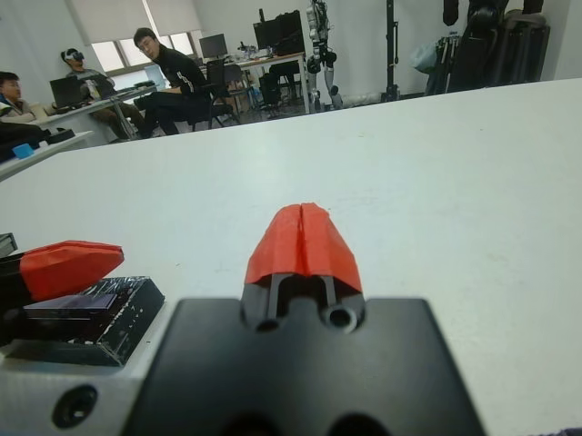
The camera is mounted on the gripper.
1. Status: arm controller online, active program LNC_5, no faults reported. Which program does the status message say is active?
LNC_5
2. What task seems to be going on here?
A gripper seems to be handling a dark box at the left side of a white table.
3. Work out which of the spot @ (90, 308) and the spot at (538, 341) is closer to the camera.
the spot at (538, 341)
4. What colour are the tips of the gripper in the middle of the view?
Red
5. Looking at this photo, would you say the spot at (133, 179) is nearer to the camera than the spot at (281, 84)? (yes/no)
yes
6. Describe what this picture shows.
A gripper with coloured tips is held over a mostly empty white table, with a dark box to the left and people sitting at desks in the background.
